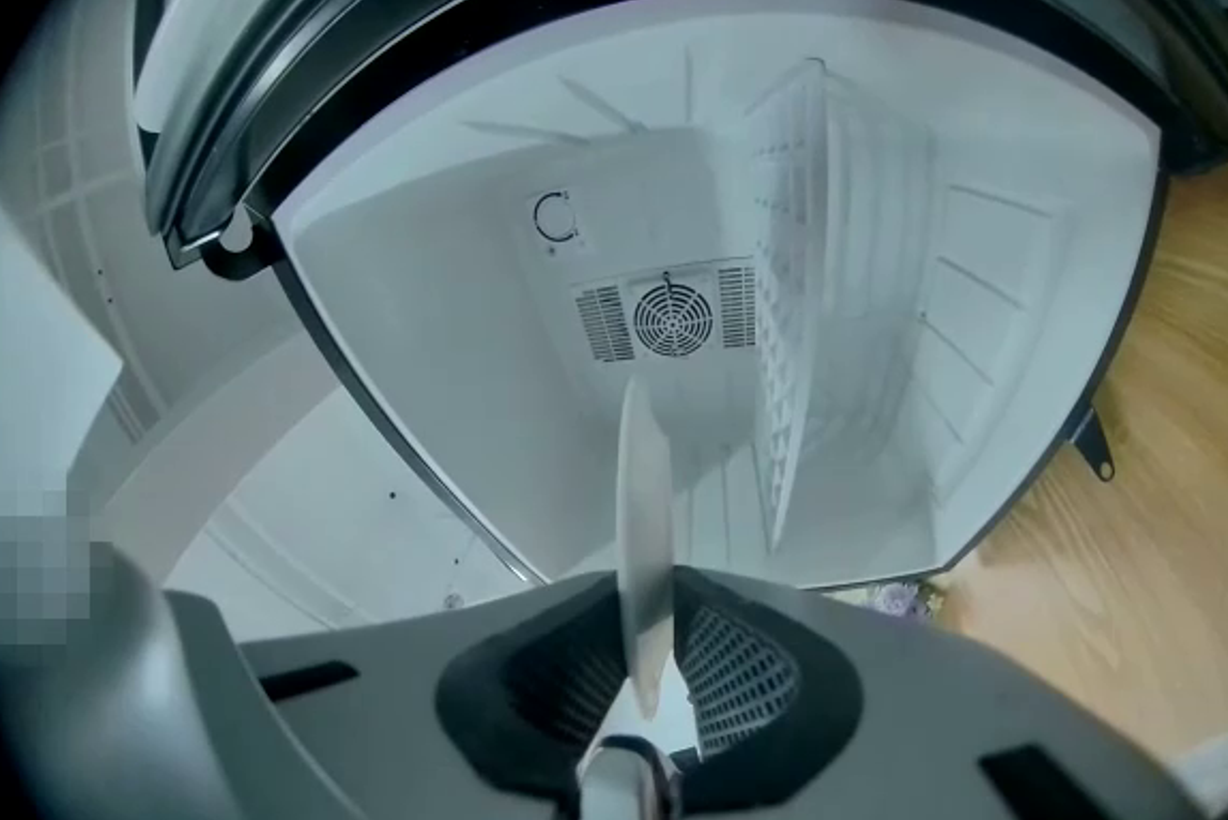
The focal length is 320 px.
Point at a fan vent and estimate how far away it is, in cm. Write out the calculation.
Position in the image: (674, 317)
Edge pixels: (646, 293), (699, 346)
Size in pixels = √((699 − 646)² + (346 − 293)²) = 75 px
Physical size ≈ 7.7 cm
Distance from the camera = focal length × physical size / size in pixels = 320 × 7.7 / 75 = 32.9 cm
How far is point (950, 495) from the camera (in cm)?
22.9
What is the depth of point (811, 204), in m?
0.121
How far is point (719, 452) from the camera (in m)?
0.401
